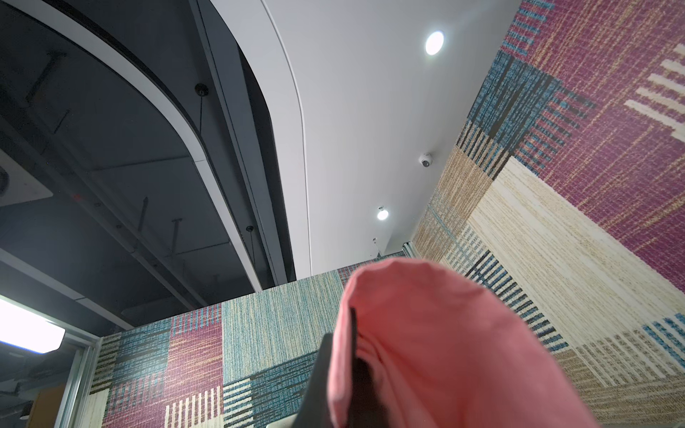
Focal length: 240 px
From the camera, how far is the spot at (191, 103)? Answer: Approximately 7 ft
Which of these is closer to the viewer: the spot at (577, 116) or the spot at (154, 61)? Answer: The spot at (577, 116)
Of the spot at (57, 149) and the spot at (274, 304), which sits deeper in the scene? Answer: The spot at (57, 149)
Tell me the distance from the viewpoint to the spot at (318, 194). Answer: Approximately 7 ft
